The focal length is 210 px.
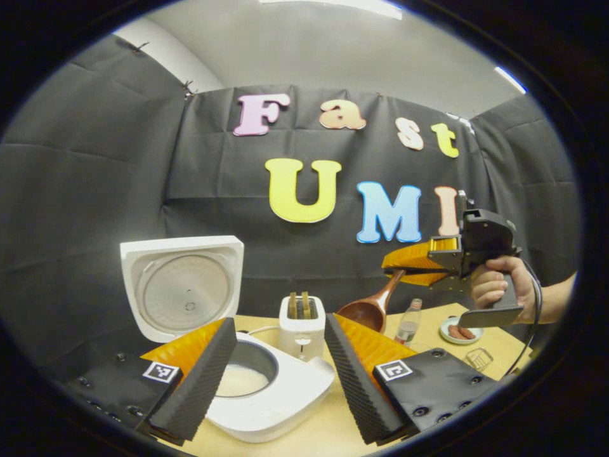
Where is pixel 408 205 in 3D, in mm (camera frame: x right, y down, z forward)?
(559, -139, 971)

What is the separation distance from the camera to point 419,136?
0.966 metres

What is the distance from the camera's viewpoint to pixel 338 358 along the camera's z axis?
0.097 metres

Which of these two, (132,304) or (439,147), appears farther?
(439,147)

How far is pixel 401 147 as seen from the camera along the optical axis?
38.08 inches

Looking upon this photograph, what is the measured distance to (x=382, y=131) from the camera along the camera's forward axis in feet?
3.167

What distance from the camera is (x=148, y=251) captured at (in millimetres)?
244

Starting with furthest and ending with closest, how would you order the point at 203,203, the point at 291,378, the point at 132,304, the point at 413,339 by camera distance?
the point at 203,203, the point at 413,339, the point at 291,378, the point at 132,304

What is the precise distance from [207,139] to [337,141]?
694 mm

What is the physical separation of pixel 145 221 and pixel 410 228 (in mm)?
1304

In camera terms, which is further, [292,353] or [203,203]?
[203,203]

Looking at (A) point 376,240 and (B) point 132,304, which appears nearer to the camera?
(B) point 132,304

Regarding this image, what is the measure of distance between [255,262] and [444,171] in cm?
123.6

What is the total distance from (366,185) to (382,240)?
326mm

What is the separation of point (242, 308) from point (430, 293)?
1014 millimetres

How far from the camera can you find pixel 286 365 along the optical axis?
0.329m

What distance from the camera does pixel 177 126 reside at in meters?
0.854

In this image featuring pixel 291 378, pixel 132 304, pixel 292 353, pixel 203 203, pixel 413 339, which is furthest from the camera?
pixel 203 203

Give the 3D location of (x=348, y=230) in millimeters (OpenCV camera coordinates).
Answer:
(216, 12, 969)

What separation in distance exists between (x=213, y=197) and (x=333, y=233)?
61.3 centimetres

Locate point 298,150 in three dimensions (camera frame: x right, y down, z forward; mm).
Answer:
(-21, -444, 951)

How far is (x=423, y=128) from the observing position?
965 mm

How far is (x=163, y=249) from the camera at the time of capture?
0.868ft
